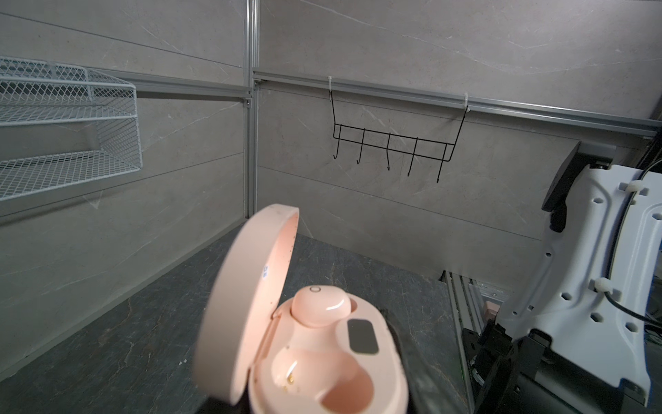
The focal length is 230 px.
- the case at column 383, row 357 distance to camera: 6.5 cm
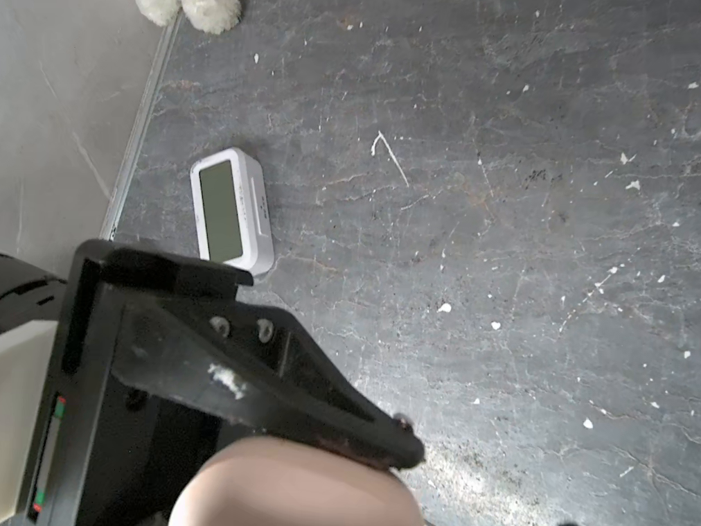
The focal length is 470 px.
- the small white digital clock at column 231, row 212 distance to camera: 53.5 cm
